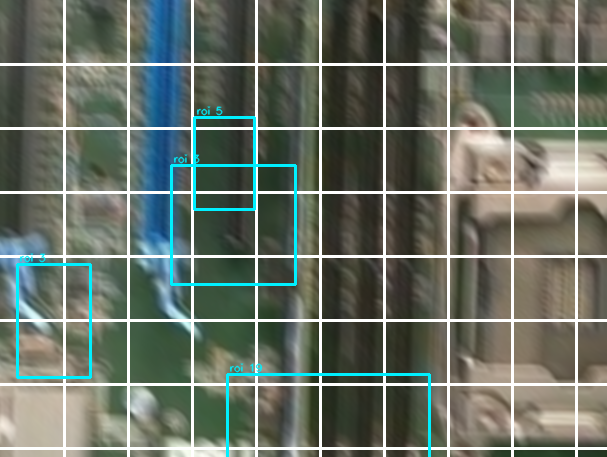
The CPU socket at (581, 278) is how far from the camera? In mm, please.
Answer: 252 mm
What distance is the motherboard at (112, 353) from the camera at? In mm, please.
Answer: 249 mm
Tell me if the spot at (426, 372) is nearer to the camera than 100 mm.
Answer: no
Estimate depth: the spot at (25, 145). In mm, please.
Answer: 239 mm
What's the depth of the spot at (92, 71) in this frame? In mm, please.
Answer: 244 mm
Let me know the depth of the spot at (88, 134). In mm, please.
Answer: 245 mm
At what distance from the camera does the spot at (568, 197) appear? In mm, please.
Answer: 243 mm
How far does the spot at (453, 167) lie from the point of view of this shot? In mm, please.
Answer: 247 mm
